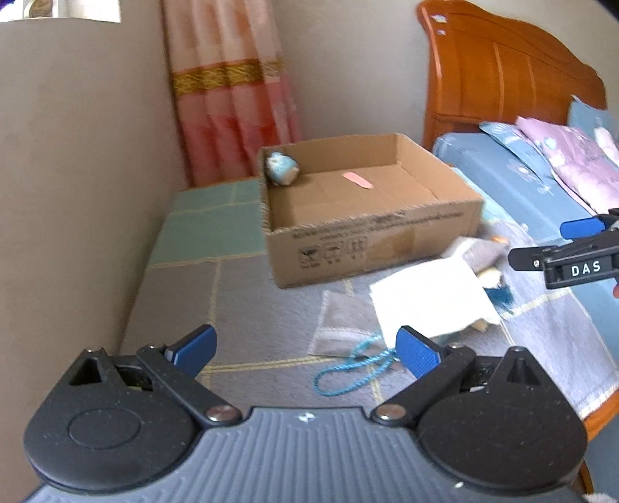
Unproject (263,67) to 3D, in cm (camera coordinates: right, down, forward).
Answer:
(-11.0, -49.2, 61.5)

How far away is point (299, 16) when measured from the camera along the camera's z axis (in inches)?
31.34

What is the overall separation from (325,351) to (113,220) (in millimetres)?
307

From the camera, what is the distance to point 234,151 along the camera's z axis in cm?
71.0

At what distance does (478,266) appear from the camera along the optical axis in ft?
0.916

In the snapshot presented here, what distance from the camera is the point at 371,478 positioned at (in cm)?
4.0

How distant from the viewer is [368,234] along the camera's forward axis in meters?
0.283

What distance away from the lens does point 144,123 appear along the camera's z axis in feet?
1.393

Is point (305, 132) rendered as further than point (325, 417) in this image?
Yes

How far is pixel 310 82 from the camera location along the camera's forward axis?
990mm

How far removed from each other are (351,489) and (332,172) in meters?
0.491

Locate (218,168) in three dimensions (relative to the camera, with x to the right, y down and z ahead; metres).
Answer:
(-0.238, -0.247, 0.730)

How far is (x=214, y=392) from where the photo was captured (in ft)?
0.747

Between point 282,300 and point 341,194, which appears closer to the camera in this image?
point 282,300

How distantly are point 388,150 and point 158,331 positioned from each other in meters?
0.465

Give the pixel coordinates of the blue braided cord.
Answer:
(348, 372)

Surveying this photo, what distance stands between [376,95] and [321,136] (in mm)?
305

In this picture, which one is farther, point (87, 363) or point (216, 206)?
point (216, 206)
